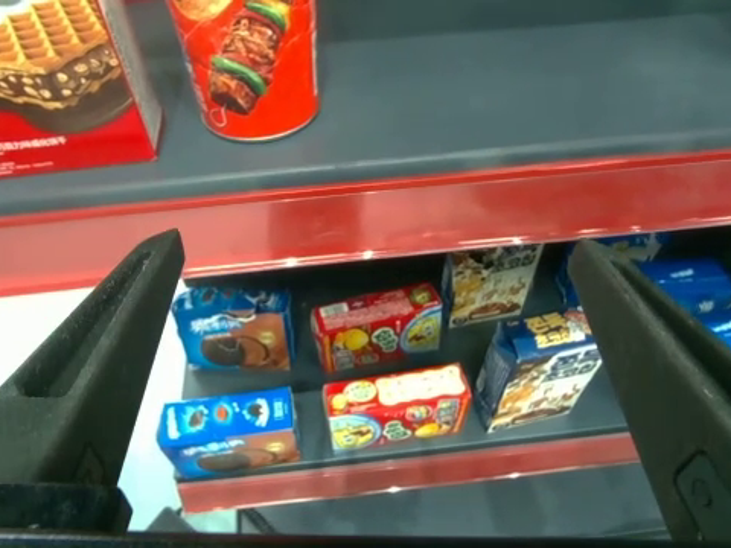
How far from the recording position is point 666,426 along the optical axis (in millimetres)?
93

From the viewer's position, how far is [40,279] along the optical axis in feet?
0.803

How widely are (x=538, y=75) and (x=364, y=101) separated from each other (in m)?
0.108

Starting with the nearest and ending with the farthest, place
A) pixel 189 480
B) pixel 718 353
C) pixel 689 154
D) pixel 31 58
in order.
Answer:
pixel 718 353 < pixel 31 58 < pixel 689 154 < pixel 189 480

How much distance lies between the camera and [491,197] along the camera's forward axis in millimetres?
260

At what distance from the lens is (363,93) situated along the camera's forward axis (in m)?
0.298

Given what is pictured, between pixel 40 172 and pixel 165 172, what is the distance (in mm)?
67

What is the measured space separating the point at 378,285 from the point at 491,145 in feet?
1.333

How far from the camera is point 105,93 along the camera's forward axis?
0.226 metres

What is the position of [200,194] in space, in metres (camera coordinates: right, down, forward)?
(-0.084, -0.041, 0.250)

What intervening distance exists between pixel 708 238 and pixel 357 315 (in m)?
0.448

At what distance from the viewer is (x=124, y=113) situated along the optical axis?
9.28 inches

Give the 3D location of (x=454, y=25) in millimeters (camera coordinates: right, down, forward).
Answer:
(62, -173, 351)

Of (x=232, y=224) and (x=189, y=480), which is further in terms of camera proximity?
(x=189, y=480)

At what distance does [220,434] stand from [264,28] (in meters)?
0.400

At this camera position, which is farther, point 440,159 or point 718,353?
point 440,159

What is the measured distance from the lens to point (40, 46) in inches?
8.06

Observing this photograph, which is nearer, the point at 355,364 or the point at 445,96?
the point at 445,96

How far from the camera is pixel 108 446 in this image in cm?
8.4

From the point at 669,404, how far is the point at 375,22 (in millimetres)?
332

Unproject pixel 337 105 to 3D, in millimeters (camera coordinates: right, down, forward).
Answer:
(-17, -98, 290)

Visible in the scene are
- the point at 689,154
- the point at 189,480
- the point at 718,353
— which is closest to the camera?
the point at 718,353

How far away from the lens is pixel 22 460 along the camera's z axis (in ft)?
0.214
